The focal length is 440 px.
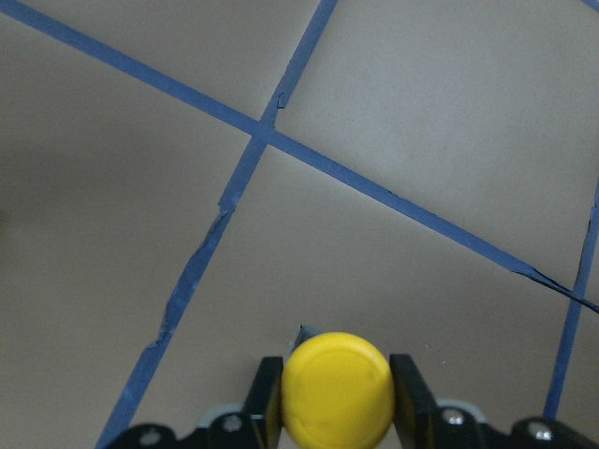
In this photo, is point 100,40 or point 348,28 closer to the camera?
point 100,40

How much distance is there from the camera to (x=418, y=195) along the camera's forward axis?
0.275 m

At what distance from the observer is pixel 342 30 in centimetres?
28.0

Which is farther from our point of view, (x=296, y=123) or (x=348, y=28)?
(x=348, y=28)

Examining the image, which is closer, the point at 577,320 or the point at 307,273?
the point at 307,273

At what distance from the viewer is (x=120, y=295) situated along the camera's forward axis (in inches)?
8.65

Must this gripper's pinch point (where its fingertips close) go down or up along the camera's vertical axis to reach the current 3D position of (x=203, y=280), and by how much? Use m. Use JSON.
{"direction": "up", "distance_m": 0.028}

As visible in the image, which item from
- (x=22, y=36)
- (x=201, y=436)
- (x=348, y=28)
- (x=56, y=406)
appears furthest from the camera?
(x=348, y=28)

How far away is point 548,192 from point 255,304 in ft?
0.717

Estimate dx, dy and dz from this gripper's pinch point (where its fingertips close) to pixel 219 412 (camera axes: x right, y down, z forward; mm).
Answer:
(-52, 35, 54)

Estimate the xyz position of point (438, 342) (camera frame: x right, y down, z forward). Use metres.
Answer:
(0.082, 0.071, 0.261)

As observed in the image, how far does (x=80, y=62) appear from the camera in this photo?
233mm

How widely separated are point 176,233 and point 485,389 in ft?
0.673

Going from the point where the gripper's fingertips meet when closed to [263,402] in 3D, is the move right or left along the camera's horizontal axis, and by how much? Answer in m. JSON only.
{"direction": "left", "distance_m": 0.023}

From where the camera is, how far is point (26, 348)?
0.672 feet

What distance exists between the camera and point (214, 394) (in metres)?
0.223

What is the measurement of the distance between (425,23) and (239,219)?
18.9cm

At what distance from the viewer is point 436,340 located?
262 mm

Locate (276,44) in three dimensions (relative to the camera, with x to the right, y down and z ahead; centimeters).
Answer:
(-1.5, -11.0, 26.6)

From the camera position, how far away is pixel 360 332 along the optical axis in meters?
0.250

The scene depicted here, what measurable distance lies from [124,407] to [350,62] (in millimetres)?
235

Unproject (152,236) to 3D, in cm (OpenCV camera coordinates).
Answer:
(-7.8, 0.6, 22.9)

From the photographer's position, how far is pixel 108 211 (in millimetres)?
225

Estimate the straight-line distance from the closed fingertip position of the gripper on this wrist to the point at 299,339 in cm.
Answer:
8.0

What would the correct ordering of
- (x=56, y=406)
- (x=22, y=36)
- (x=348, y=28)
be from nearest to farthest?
1. (x=56, y=406)
2. (x=22, y=36)
3. (x=348, y=28)

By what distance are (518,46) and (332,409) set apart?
301mm

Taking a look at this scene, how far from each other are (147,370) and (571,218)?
29.0 cm
